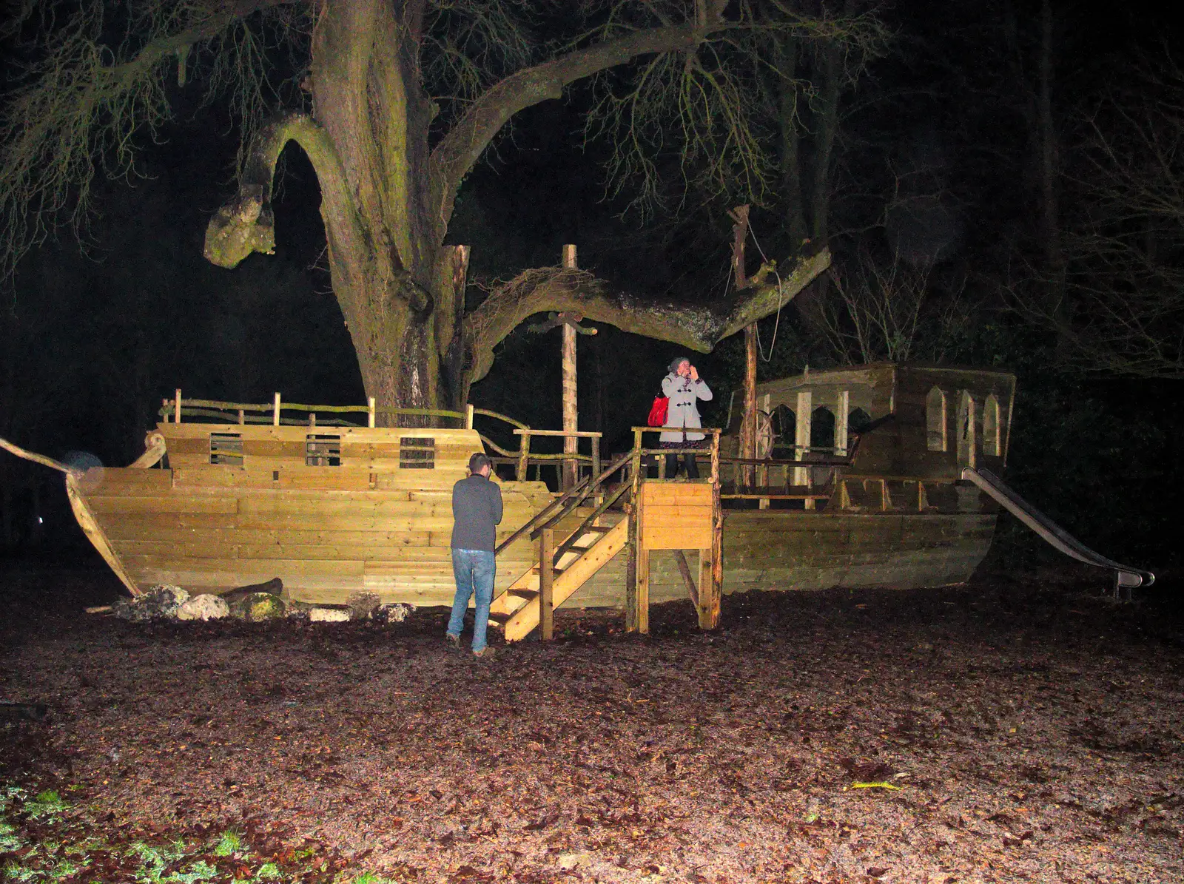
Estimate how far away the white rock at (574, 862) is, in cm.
467.2
